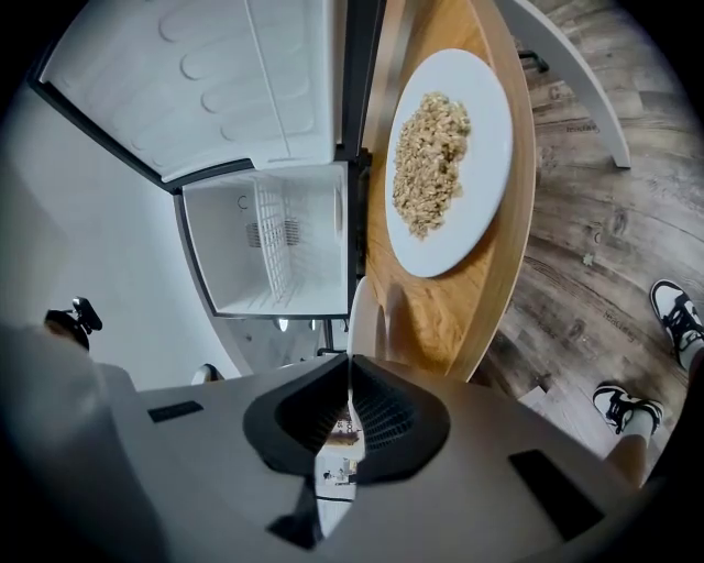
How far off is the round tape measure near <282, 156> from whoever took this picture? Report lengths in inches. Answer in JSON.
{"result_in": null}

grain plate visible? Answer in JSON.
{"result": true}

